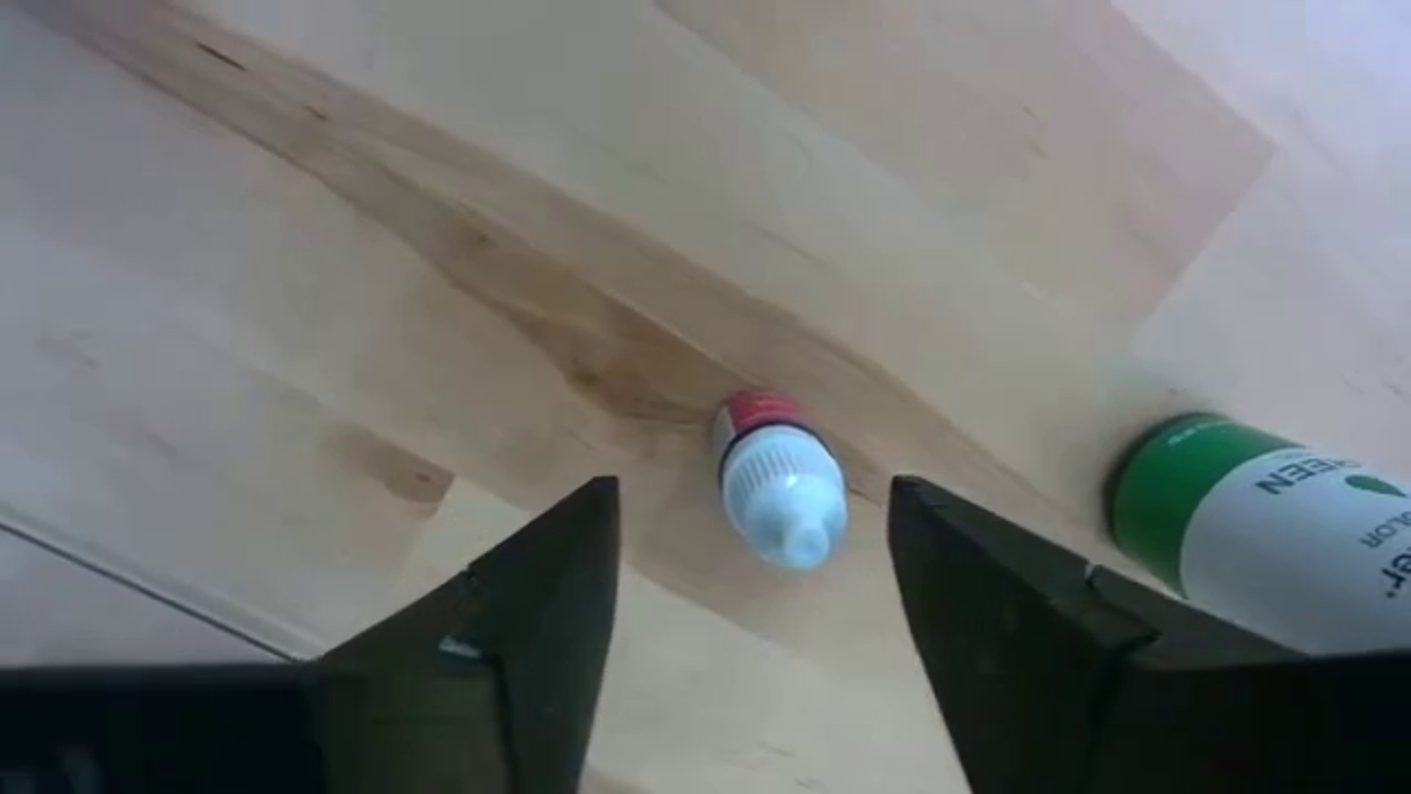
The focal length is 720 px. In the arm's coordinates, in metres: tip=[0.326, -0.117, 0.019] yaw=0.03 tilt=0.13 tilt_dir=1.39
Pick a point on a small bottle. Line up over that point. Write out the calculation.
Small bottle: at (781, 473)
Going straight down, the gripper lands at: (771, 519)
Gap right in the picture ≈ -0.001 m
Gap up in the picture ≈ 0.011 m
Picture right, in the arm's axes = (cos(yaw), sin(yaw)) = (cos(0.03), sin(0.03)) = (1.000, 0.030)
Picture up, in the arm's axes = (-sin(yaw), cos(yaw)) = (-0.030, 1.000)
Move = gap right × picture right + gap up × picture up = -0.001 × (1.000, 0.030) + 0.011 × (-0.030, 1.000) = (-0.001, 0.011) m
New position = tip + move = (0.326, -0.117) + (-0.001, 0.011) = (0.325, -0.106) m
Distance to move = √((-0.001)² + 0.011²) = 0.011 m
Lined up already (within 0.02 m)? 0.011 < 0.02, so yes
